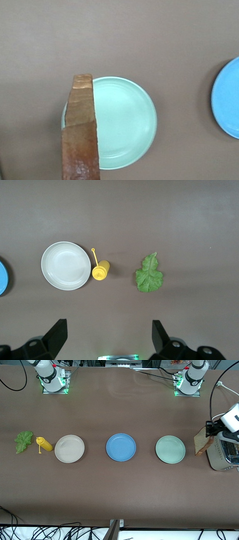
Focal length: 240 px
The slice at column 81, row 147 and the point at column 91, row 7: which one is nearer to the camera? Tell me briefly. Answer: The slice at column 81, row 147 is closer to the camera.
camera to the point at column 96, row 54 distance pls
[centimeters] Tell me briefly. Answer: The depth is 51.4 cm.
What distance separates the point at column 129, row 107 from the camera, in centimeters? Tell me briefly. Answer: Somewhere near 53.2 cm.
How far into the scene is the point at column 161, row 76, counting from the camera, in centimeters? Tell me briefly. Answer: It's roughly 54.8 cm from the lens.
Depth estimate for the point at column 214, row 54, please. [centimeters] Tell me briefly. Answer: About 56.8 cm from the camera.
